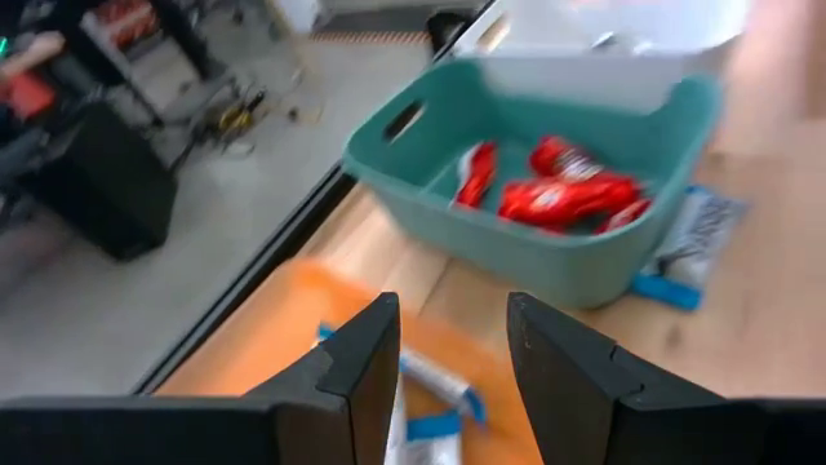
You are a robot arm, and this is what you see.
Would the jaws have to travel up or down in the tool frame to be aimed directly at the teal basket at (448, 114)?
up
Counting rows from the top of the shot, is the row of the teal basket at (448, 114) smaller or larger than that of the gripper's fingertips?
smaller
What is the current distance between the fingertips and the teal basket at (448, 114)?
10.5 inches
